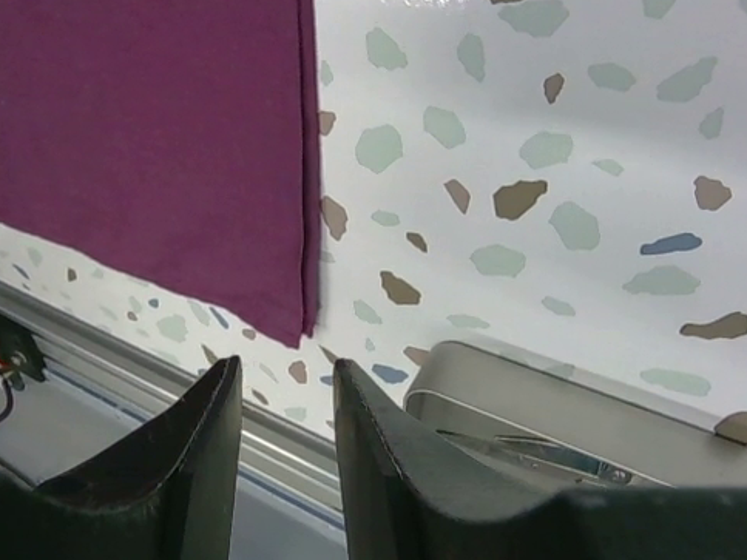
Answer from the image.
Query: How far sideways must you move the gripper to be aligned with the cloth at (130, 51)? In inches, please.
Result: 2.5 left
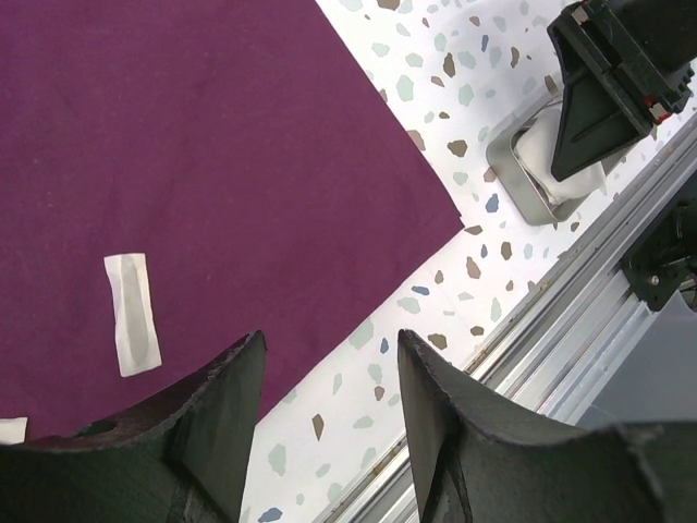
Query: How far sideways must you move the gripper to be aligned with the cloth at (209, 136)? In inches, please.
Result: 3.3 left
